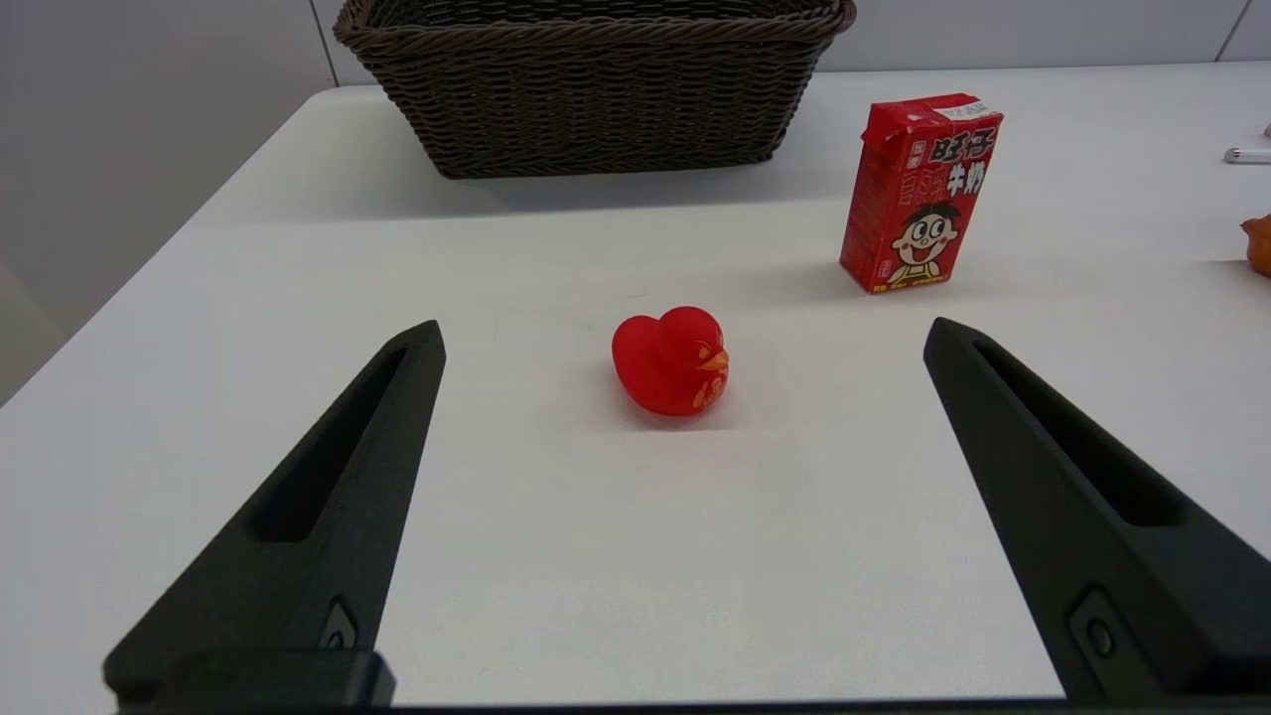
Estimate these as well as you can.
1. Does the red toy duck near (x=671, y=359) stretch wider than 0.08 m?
No
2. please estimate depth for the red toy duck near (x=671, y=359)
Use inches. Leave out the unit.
9.5
